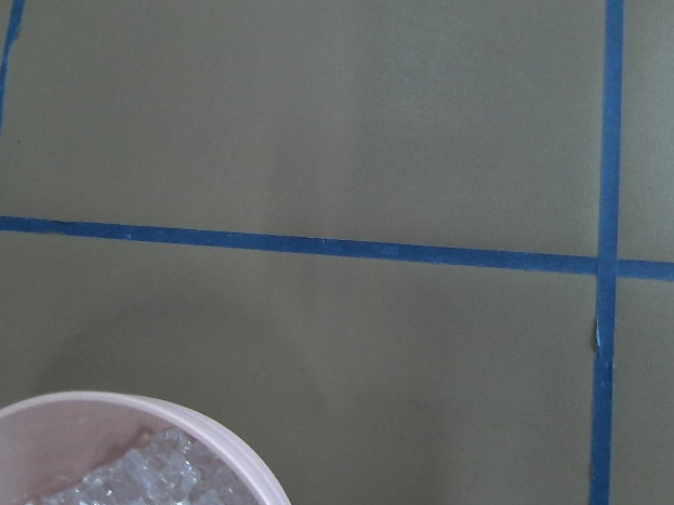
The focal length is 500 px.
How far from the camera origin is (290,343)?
301mm

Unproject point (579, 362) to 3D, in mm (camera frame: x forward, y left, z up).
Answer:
(278, -134, -61)

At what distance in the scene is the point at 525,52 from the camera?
0.993 feet

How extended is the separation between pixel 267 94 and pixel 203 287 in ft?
0.426

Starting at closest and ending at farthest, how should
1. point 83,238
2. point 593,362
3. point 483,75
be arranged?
point 593,362 < point 483,75 < point 83,238

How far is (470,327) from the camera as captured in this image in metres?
0.288

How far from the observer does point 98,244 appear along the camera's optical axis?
0.326 meters

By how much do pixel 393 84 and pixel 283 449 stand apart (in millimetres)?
231

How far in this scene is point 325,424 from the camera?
0.293 meters

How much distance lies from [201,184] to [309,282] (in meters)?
0.096

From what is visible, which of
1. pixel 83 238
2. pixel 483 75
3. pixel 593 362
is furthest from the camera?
pixel 83 238

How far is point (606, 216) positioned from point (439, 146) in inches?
4.05

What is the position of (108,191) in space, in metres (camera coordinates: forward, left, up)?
(0.330, 0.151, 0.040)

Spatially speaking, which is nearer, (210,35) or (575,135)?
(575,135)

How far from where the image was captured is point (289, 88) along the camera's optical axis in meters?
0.321

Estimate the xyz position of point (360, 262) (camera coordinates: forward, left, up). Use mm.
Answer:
(301, -14, -6)

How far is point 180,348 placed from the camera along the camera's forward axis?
0.310 m

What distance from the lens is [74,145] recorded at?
1.107 ft

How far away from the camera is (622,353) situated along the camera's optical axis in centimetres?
27.6

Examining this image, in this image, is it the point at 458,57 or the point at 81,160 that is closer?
the point at 458,57

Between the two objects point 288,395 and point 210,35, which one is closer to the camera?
point 288,395

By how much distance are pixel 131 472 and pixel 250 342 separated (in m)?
0.092

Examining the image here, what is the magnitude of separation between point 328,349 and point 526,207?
0.143 m
